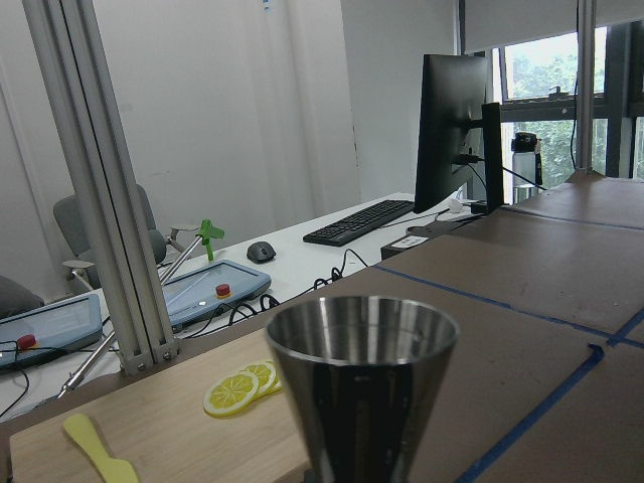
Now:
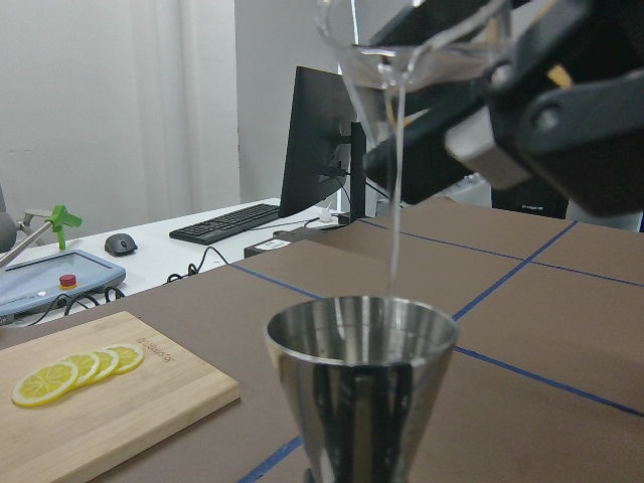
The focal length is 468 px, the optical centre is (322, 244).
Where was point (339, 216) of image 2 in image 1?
[472, 206]
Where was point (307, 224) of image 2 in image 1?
[437, 217]
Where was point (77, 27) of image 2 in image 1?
[200, 53]
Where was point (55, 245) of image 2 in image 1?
[204, 256]
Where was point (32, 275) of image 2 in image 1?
[190, 286]
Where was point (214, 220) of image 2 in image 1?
[343, 221]
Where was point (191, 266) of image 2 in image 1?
[334, 269]
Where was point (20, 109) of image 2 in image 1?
[159, 135]
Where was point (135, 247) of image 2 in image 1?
[274, 253]
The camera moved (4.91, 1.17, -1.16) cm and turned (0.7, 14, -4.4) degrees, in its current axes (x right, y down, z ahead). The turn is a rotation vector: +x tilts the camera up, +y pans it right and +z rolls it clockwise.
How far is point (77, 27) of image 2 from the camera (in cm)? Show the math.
Same point in image 1: (200, 53)
Lens distortion: small
Corrected for the turn = (200, 53) rotated by (-0.7, -14, 4.4) degrees = (85, 27)
Parallax in x = 85 − 77 = 8 px, too small to triangulate
Depth by eye ≈ 233.5 cm
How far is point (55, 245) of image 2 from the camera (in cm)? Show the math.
Same point in image 1: (204, 256)
Lens distortion: small
Corrected for the turn = (204, 256) rotated by (-0.7, -14, 4.4) degrees = (71, 249)
Parallax in x = 71 − 55 = 16 px
Pixels from centre = 71 − 322 = -251 px
Depth = (focal length × move right − pixels from centre × move ahead) / parallax = (468 × 4.91 − (-251) × (-1.16)) / 16 = (2297.88 − 291.16) / 16 = 2006.72 / 16 = 125.4 cm
